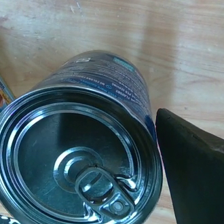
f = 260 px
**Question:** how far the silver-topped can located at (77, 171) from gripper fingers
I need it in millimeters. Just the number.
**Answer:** 32

